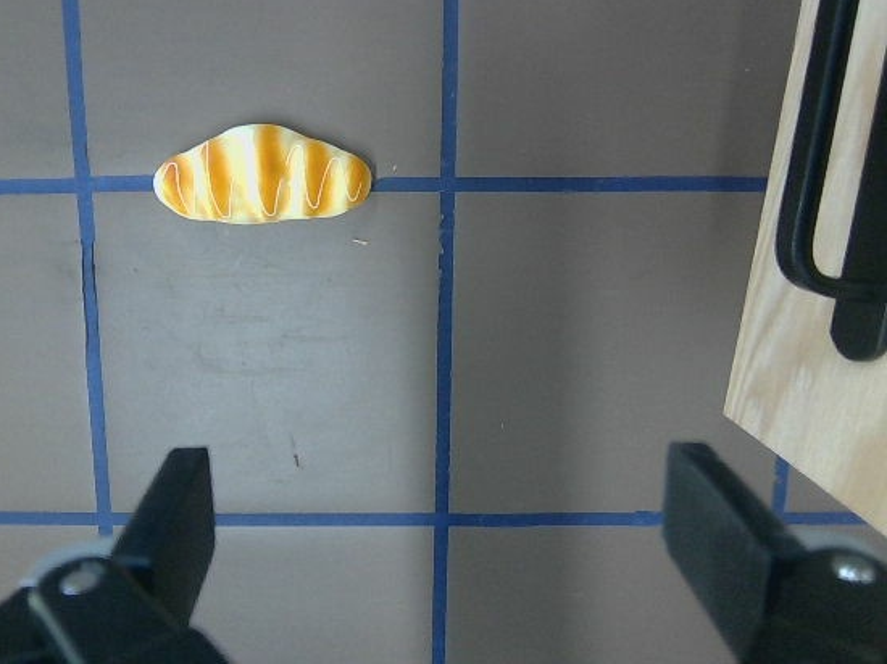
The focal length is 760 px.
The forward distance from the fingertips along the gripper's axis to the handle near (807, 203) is 11.0 cm.
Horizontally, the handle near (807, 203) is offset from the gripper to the right.
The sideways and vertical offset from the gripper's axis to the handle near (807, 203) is 12.9 cm right and 4.2 cm up.
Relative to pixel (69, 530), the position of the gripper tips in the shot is higher.
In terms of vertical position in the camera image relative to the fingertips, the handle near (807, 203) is further up.
